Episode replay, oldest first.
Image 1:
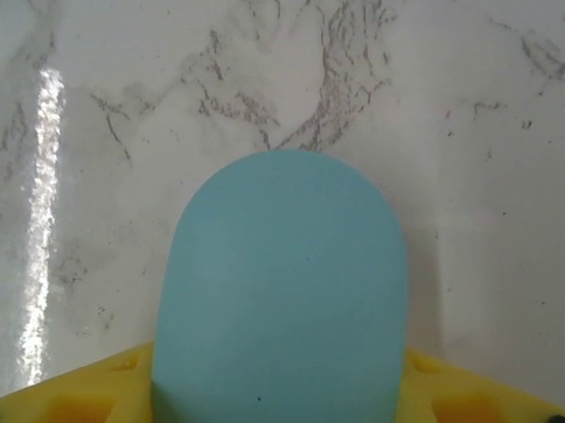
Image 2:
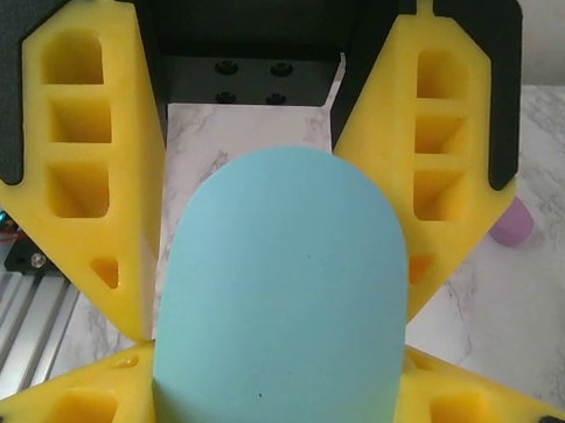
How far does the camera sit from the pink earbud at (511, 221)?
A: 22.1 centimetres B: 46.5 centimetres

B

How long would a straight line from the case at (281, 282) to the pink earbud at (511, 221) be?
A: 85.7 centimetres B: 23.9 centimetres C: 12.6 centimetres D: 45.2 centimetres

D

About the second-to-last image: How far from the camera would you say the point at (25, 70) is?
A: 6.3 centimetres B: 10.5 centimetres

B

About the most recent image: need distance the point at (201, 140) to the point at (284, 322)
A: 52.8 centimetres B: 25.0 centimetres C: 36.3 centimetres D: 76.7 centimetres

A

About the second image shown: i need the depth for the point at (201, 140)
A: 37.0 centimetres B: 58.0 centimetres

B

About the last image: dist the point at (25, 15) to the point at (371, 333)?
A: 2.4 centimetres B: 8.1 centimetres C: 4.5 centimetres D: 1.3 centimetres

B

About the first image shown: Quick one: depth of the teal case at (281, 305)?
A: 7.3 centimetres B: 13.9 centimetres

A

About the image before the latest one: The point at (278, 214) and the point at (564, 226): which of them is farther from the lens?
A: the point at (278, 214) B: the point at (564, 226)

B

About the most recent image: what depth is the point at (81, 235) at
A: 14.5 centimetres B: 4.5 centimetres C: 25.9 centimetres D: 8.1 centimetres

D

